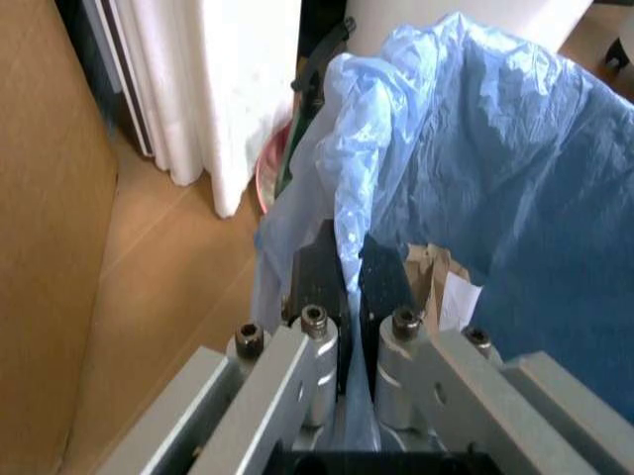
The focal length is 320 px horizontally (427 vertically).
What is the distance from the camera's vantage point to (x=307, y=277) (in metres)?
0.104

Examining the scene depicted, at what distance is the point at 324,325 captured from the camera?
0.088 meters

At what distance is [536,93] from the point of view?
0.171 meters

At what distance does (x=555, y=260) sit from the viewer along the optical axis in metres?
0.224

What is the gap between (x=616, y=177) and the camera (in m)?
0.186

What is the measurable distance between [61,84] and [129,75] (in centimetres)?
8.1

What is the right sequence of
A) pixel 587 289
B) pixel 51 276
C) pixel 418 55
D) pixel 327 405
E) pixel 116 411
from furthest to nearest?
pixel 116 411 > pixel 51 276 > pixel 587 289 > pixel 418 55 > pixel 327 405

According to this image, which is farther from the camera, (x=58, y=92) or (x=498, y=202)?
(x=58, y=92)

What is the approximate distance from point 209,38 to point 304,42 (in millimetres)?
395

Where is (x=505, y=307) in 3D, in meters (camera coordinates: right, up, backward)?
(0.155, -0.040, -0.260)

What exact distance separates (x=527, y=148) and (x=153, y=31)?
367mm

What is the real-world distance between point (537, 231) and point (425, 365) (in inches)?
7.79

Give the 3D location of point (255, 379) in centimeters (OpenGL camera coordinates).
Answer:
(-1.3, -2.3, -7.2)

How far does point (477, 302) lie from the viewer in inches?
10.76

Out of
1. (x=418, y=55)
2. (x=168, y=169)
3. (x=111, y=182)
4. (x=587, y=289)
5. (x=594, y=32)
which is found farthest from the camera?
(x=594, y=32)

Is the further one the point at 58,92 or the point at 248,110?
the point at 248,110

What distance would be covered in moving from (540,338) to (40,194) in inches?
17.46

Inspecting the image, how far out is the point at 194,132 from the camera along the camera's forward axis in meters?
0.447

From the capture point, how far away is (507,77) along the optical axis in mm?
168

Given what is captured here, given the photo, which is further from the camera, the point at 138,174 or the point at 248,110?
the point at 138,174

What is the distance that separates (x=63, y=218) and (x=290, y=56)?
32.7 cm

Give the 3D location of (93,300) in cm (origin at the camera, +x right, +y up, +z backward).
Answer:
(-27.8, -5.6, -40.1)

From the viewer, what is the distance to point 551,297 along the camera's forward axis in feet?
0.759
